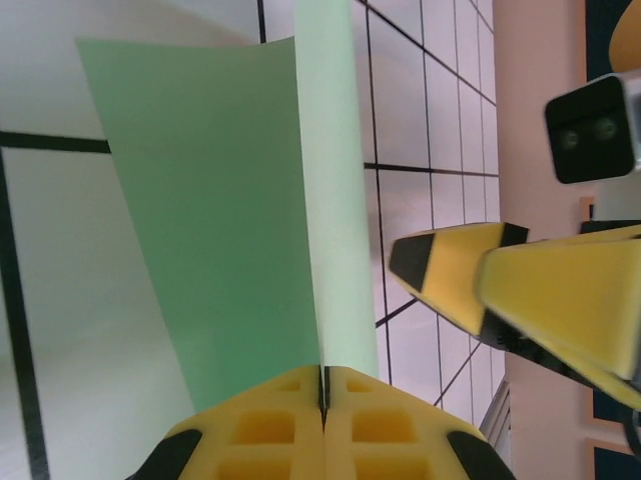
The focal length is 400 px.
Q: I want the one farther from the camera, point (265, 258) or point (173, 407). Tell me briefly.
A: Point (265, 258), I'd say.
Q: Please compute the straight-line distance between point (210, 401) and point (173, 407). Tell me briefly.
A: About 0.6 in, straight-line.
Q: Report the depth value at point (110, 155). Answer in a sentence.
A: That's 4.5 in.
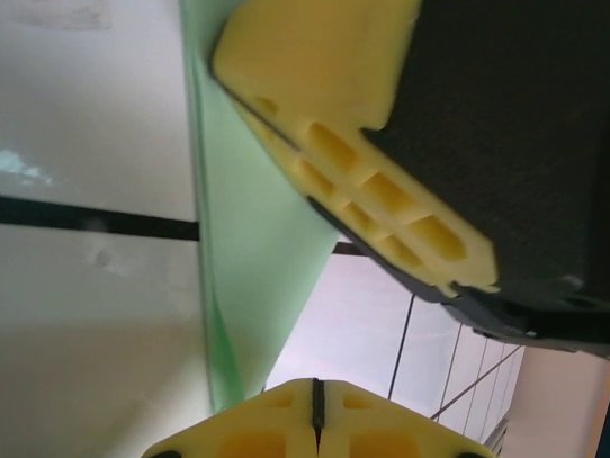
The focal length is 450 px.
Q: I want the one farther from the camera, point (416, 366) or point (196, 457). Tell me briefly.
A: Point (416, 366), I'd say.
Q: Please compute the straight-line distance between point (485, 222) and point (101, 196). Tell me briefly.
A: About 2.3 in, straight-line.
Q: Report the depth value at point (278, 261). Answer in a sentence.
A: That's 4.5 in.
